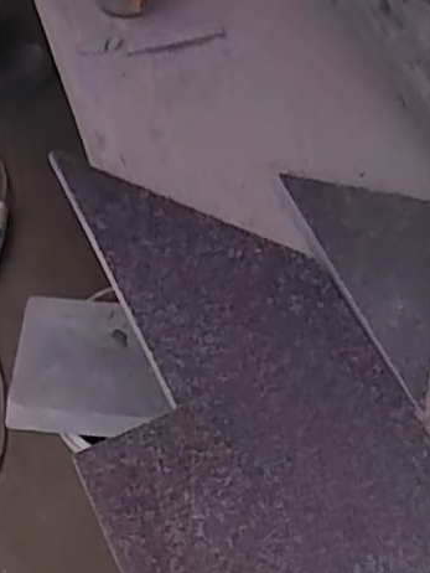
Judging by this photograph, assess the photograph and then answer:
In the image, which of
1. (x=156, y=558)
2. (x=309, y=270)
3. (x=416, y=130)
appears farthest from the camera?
(x=416, y=130)

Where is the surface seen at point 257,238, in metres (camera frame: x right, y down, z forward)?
(0.037, -0.040, 0.665)

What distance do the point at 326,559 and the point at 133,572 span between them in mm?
141

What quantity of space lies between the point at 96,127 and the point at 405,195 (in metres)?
0.318

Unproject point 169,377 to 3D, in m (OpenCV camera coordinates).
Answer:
(-0.037, 0.075, 0.596)

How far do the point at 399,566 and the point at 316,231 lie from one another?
0.988 ft

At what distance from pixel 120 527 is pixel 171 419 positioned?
0.094 m

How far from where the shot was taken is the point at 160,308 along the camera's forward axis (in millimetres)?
624

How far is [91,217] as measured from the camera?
68.1cm

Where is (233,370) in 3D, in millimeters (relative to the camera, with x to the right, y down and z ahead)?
(15, 68, 594)

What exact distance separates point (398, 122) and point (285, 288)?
0.202 m

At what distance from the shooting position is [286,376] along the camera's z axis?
1.950 ft

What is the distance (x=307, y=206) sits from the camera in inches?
27.08

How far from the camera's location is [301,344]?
0.610 meters

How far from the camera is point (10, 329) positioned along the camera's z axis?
5.140ft

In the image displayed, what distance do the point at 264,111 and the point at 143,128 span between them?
0.121m

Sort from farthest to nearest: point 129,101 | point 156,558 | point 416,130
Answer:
1. point 129,101
2. point 416,130
3. point 156,558

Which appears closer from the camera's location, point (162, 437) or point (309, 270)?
point (162, 437)

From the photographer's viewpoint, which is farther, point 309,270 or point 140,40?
point 140,40

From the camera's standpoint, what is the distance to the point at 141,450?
55.9 cm

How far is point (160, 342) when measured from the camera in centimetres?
61.4

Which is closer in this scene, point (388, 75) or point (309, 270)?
point (309, 270)

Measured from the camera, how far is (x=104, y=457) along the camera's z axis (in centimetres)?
55.9
